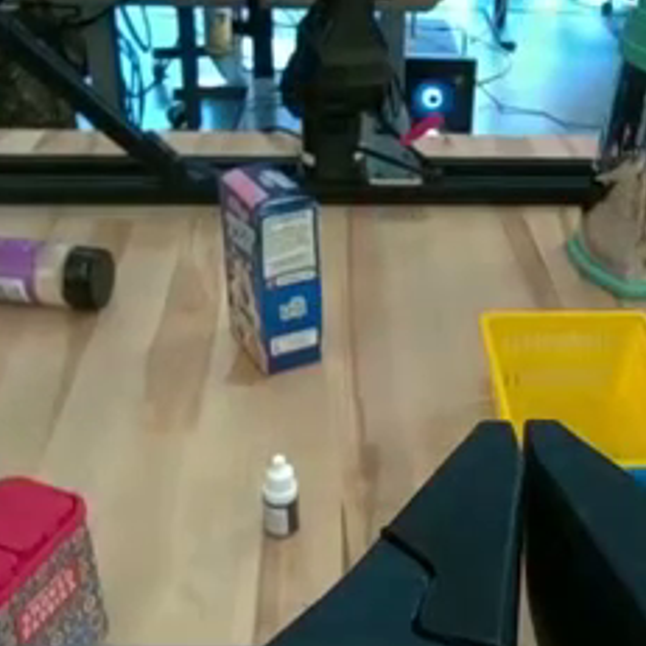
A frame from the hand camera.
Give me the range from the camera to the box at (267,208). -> 55.7cm
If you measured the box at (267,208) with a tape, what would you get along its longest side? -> 13.4cm
